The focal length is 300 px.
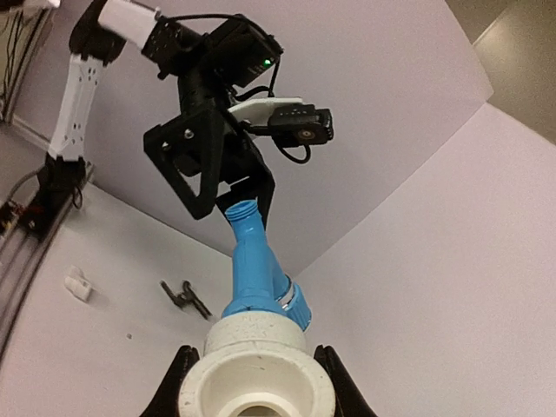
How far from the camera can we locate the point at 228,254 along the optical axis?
930mm

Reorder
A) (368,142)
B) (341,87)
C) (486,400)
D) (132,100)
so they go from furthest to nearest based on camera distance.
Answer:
(368,142) > (341,87) > (132,100) > (486,400)

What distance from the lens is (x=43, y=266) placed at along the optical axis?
459mm

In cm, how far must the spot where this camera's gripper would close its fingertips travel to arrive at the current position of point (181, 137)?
17.4

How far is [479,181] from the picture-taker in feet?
2.202

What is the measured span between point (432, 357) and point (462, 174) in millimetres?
499

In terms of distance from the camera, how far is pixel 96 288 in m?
0.522

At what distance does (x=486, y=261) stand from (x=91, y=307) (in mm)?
859

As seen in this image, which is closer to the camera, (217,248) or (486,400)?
(486,400)

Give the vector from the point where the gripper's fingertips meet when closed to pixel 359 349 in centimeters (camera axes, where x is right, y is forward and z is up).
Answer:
(23.3, 62.8, -32.6)

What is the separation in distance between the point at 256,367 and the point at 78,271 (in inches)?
21.80

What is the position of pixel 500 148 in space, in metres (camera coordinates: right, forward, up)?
(0.635, 0.652, 0.167)

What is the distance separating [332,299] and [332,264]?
0.122 meters

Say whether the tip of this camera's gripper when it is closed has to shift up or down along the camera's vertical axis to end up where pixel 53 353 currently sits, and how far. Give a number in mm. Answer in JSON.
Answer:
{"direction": "down", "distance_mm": 190}

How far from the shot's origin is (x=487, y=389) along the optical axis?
42.6 centimetres

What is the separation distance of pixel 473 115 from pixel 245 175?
85.0 cm

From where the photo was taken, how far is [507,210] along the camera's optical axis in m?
0.576

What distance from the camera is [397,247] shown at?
0.797 meters

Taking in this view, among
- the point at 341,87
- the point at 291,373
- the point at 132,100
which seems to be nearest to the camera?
the point at 291,373

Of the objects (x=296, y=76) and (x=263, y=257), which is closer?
(x=263, y=257)

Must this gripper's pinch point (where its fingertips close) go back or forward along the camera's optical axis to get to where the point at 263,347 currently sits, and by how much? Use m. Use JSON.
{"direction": "back", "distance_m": 0.021}

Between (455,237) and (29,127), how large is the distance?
1.155 metres

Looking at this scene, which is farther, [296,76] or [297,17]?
[296,76]

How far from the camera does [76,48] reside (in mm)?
383

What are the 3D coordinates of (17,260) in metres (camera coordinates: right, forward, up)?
(-0.471, 0.411, -0.094)

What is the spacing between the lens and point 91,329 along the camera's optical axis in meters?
0.455

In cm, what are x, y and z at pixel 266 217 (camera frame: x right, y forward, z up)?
(-0.5, 30.2, -0.8)
